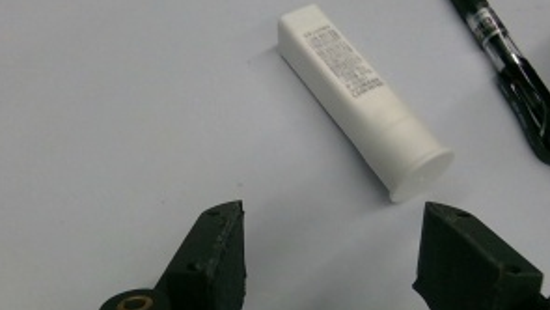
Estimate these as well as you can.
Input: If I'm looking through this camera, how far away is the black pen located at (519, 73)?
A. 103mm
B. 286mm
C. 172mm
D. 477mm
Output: C
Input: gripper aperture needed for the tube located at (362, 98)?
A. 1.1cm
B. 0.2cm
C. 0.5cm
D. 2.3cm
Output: D
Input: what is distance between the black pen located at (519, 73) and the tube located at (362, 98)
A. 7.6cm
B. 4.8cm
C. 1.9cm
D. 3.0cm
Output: A
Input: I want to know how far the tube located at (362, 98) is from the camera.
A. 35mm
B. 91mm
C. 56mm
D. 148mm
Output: D
